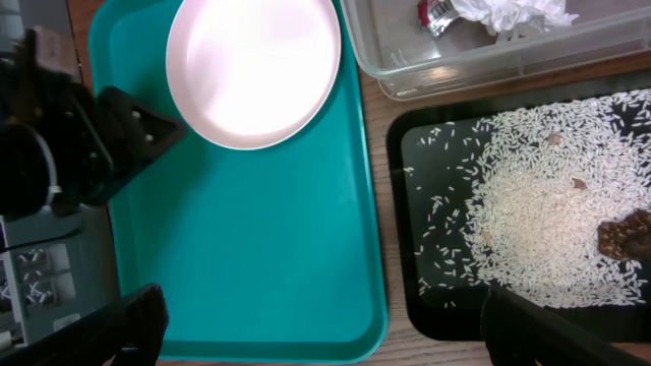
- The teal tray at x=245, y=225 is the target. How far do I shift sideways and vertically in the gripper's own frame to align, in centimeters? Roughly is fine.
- 8 centimeters left; 12 centimeters down
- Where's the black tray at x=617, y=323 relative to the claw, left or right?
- right
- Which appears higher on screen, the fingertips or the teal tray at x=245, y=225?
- the teal tray at x=245, y=225
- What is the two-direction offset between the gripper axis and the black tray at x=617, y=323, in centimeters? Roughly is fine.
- 23 centimeters right; 14 centimeters down
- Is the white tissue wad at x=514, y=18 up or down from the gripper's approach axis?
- up
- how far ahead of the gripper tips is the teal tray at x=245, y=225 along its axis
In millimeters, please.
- roughly 226 millimeters
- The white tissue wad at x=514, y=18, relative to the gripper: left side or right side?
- right
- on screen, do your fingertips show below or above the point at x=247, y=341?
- above
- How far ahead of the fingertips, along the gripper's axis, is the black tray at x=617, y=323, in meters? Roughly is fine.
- roughly 0.12 meters
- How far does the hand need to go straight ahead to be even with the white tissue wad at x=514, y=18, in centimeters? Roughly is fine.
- roughly 18 centimeters
